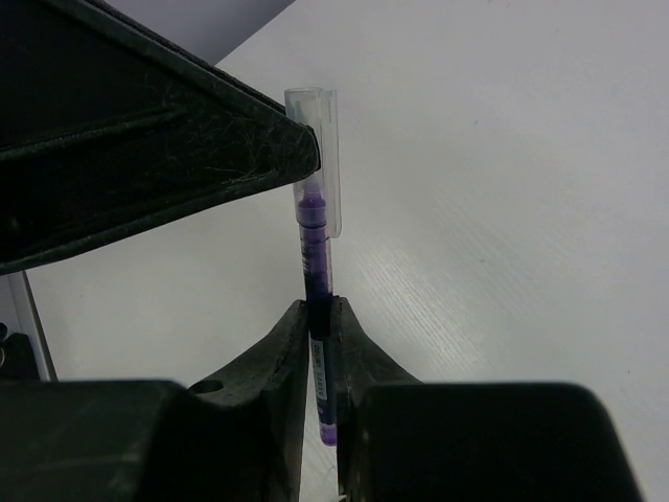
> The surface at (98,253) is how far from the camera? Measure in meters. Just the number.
0.430
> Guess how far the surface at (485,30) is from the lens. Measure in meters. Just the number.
0.387
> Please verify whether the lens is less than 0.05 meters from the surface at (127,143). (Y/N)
N.
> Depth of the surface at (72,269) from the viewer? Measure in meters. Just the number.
0.433
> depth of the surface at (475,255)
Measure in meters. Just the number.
0.316
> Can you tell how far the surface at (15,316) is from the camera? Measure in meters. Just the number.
0.433
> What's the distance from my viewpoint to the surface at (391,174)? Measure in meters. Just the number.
0.362
